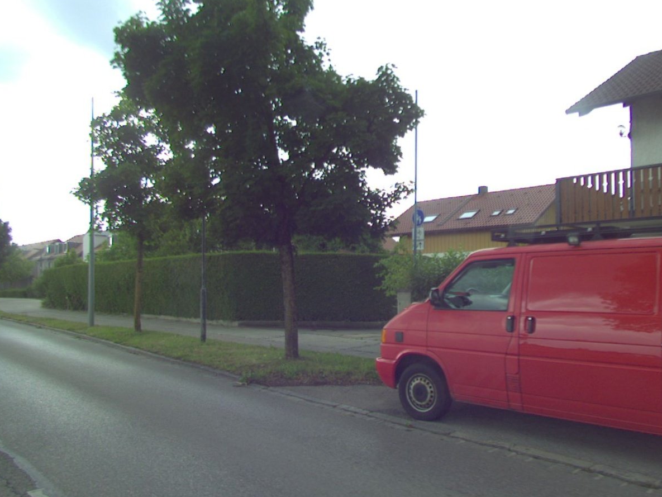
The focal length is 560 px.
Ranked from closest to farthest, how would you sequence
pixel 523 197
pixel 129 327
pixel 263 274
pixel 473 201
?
pixel 263 274 → pixel 129 327 → pixel 523 197 → pixel 473 201

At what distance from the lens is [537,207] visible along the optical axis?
34160mm

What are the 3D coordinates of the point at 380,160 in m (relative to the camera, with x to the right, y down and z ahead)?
(0.74, -1.28, 8.39)

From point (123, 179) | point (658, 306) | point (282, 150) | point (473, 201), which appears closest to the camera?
point (658, 306)

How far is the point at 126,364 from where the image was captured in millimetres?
10487

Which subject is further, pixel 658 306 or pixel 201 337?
pixel 201 337

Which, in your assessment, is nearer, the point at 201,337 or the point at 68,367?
the point at 68,367

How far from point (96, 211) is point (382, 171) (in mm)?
8858

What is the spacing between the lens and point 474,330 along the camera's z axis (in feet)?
18.2

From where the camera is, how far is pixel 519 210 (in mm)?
34985

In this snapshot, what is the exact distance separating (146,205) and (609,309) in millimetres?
12860

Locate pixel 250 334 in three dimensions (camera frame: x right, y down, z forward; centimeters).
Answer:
(-218, 226, 1519)

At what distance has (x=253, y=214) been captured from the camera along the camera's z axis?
9188 mm

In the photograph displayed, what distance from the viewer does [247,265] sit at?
16912 millimetres

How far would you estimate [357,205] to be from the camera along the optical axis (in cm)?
850

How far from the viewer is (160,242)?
49.4 feet

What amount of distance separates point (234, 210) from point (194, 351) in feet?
10.9

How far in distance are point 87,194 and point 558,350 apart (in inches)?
500

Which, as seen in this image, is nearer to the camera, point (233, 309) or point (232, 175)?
point (232, 175)

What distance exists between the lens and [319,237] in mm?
11245

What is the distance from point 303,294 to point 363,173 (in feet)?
26.3

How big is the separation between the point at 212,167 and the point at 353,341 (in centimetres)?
558

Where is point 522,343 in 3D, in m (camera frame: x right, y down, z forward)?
(1.79, 0.86, 5.10)
